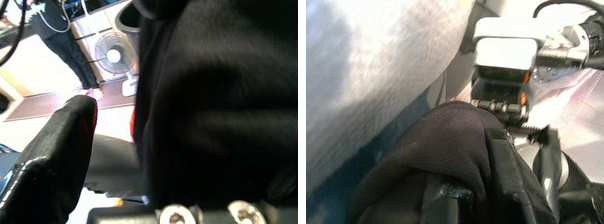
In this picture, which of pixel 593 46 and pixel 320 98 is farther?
pixel 593 46

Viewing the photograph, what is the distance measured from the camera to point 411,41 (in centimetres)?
14.7

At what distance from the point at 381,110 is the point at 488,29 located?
11.7cm

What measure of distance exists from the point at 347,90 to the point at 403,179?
0.245 ft

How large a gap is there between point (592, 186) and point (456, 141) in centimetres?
29.1

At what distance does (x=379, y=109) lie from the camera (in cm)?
16.9

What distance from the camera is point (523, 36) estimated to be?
10.7 centimetres

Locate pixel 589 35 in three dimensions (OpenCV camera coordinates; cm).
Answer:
(13.9, -8.0, 19.7)

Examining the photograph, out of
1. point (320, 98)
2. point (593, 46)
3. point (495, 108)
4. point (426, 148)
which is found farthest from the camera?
point (593, 46)

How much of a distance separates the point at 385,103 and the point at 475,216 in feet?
0.452

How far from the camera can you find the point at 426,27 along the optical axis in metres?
0.154

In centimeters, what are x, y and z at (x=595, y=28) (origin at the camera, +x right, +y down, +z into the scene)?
(14.8, -8.8, 20.1)

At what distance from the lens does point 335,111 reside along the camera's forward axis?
4.70 inches

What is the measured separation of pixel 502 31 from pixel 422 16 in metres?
0.067

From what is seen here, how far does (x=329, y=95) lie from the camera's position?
10.7cm

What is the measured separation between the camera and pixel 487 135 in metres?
0.084

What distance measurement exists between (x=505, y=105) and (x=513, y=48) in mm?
47

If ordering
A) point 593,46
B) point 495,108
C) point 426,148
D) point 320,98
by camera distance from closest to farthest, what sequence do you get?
point 426,148, point 320,98, point 495,108, point 593,46

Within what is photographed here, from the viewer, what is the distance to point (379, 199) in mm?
78

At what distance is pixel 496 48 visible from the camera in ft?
0.360

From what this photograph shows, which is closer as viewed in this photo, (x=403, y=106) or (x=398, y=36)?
(x=398, y=36)

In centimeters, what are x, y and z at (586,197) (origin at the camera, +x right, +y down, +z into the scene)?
(17.6, 11.6, 25.6)

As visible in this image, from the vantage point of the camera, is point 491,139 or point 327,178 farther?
point 327,178
